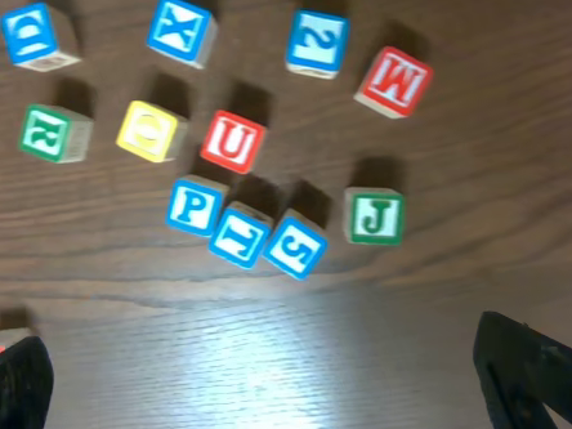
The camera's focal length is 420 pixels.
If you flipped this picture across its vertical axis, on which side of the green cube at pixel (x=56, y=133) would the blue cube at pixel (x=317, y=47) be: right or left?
Left
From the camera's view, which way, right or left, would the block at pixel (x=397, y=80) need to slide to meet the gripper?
Left
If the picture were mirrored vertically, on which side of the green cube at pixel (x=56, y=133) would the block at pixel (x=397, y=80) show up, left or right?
Right
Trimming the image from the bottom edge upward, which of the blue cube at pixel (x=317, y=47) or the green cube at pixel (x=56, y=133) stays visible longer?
The blue cube
